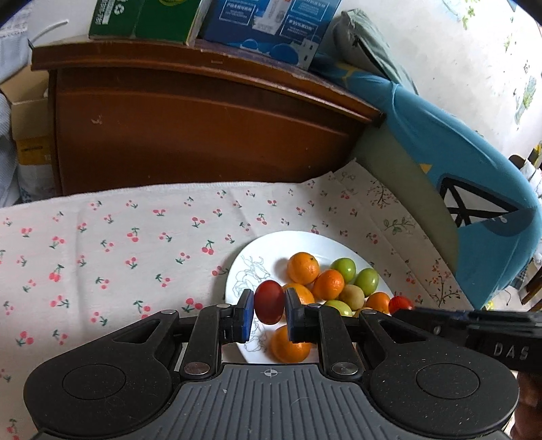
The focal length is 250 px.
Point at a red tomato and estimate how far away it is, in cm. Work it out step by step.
Position in the image: (268, 295)
Edge pixels: (269, 280), (269, 324)
Size in pixels = 324 − 280 = 44 px
Real size ≈ 2.6 cm
Distance = focal length × real size ÷ size in pixels = 250 × 2.6 ÷ 44 = 14.8 cm
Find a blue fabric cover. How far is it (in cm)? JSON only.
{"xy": [430, 129], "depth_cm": 27.8}
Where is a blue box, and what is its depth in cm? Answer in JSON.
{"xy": [287, 31], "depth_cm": 38.2}
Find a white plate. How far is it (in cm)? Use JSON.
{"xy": [262, 260], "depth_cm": 25.2}
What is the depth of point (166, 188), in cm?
28.1
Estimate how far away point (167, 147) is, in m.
0.29
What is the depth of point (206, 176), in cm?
34.6
